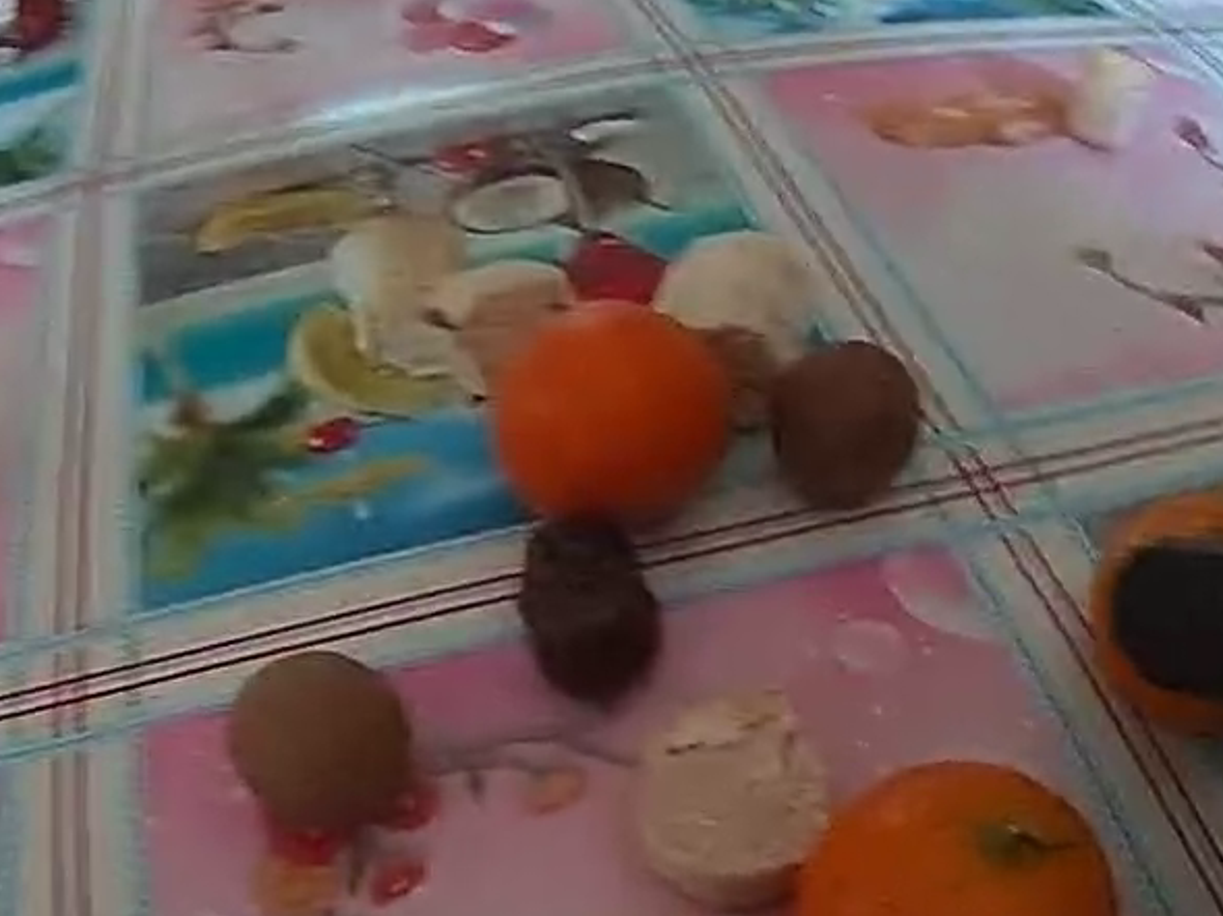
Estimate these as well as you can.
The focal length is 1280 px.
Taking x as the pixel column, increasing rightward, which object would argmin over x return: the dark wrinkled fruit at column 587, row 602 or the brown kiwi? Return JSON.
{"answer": "the dark wrinkled fruit"}
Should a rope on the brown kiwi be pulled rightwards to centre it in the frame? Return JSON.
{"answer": "no"}
